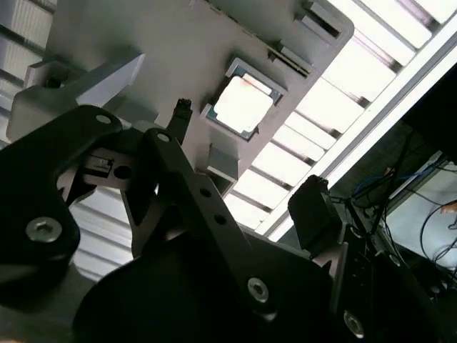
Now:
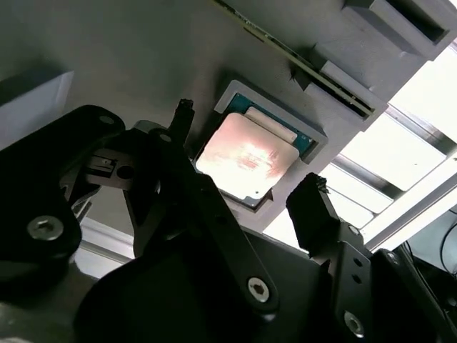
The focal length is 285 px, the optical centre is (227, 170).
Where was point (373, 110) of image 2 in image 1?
[309, 73]
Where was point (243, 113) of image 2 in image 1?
[242, 77]
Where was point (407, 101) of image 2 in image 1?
[336, 73]
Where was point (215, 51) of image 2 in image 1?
[226, 42]
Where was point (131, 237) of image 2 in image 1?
hidden
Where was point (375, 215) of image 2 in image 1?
[325, 151]
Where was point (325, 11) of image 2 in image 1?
[285, 22]
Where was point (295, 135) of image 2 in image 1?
[270, 90]
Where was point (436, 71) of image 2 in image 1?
[350, 55]
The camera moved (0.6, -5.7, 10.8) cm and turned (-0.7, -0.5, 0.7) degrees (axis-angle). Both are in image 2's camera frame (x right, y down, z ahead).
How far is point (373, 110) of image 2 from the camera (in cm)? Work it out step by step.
In image 1: (309, 73)
Lens distortion: small
Corrected for the turn = (309, 73) rotated by (0.7, 0.5, -0.7) degrees = (311, 68)
Parallax in x = 311 − 373 = -62 px
Pixels from centre = 311 − 227 = 84 px
Depth = (focal length × move right − pixels from centre × move ahead) / parallax = (285 × 0.6 − 84 × 10.8) / (-62) = (171 − 907.2) / (-62) = -736.2 / (-62) = 11.9 cm
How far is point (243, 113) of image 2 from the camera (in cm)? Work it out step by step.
In image 1: (242, 77)
Lens distortion: small
Corrected for the turn = (242, 77) rotated by (0.7, 0.5, -0.7) degrees = (243, 73)
Parallax in y = 73 − 113 = -40 px
Pixels from centre = 73 − 170 = -97 px
Depth = (focal length × move down − pixels from centre × move ahead) / parallax = (285 × (-5.7) − (-97) × 10.8) / (-40) = (-1624.5 − (-1047.6)) / (-40) = -576.9 / (-40) = 14.4 cm
